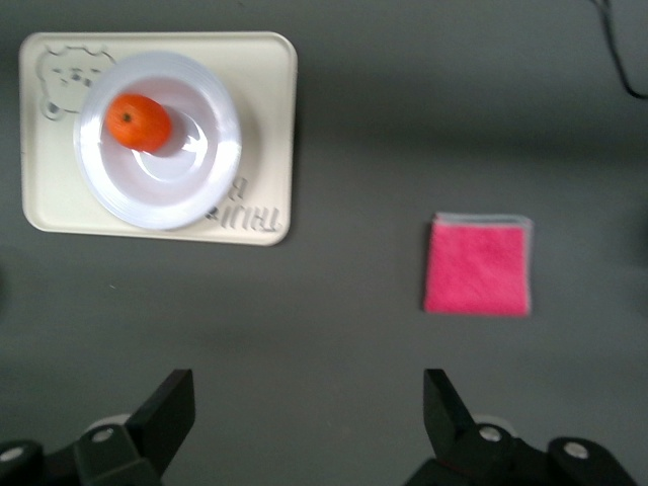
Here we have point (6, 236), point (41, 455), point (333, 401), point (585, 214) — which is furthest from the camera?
point (6, 236)

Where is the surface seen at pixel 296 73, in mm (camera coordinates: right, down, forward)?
(-40, -217, 495)

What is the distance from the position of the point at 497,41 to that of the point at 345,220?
280mm

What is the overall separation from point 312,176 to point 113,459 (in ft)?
1.411

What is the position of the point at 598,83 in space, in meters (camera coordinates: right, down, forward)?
(0.317, -0.188, 0.453)

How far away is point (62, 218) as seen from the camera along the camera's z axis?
0.546 m

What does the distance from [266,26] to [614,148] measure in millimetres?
448

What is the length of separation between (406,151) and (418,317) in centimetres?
21.0

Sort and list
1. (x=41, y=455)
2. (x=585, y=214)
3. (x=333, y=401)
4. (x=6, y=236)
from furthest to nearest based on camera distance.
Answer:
(x=6, y=236)
(x=333, y=401)
(x=585, y=214)
(x=41, y=455)

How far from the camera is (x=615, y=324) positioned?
0.472 meters

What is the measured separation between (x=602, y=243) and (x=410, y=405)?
0.310m

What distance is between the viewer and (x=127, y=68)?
20.50 inches

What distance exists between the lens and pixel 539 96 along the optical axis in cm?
46.2

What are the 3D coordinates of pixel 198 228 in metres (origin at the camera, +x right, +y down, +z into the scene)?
(-0.173, -0.022, 0.526)

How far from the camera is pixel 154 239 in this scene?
21.14 inches

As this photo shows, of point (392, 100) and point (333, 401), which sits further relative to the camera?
point (333, 401)

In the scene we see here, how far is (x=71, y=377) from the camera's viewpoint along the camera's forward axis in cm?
56.8

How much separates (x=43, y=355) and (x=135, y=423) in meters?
0.591

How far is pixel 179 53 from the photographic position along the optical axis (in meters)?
0.510

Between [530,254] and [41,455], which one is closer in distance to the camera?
[41,455]

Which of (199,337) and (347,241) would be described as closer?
(347,241)

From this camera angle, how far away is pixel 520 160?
0.470 metres

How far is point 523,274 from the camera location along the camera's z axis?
46.2cm
